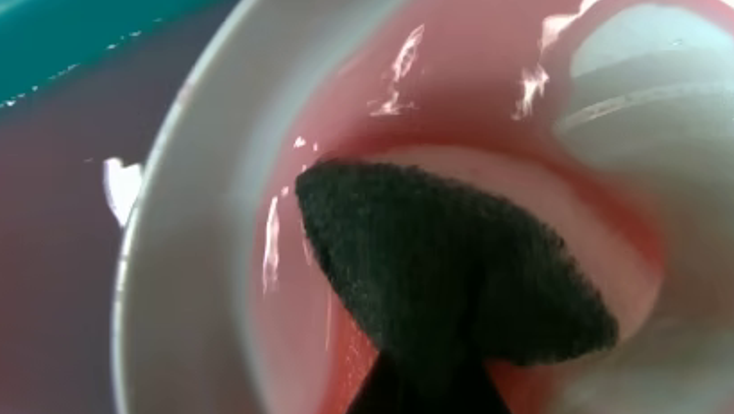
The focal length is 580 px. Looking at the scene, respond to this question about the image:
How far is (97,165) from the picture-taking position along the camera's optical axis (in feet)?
0.35

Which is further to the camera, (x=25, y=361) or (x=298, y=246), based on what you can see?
(x=25, y=361)

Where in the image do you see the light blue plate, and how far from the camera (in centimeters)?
(192, 244), 10.6 centimeters

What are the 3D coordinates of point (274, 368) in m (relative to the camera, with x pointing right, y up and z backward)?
(-0.016, -0.029, -0.110)

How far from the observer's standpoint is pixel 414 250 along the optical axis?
0.09 meters

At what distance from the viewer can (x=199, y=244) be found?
106 mm

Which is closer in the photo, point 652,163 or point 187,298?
point 652,163

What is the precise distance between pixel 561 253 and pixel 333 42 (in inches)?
1.93

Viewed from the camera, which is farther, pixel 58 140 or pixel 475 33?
pixel 58 140

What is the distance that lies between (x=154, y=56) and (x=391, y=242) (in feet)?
0.17

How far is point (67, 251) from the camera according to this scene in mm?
115

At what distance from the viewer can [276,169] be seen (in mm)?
99

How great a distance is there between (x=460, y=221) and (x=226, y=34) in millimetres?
45

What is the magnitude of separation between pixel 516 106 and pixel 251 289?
56mm

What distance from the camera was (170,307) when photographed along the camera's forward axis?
0.11 metres

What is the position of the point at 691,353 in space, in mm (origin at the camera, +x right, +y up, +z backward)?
(58, -26, -99)

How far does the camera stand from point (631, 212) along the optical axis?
92 millimetres

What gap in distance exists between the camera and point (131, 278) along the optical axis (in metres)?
0.11
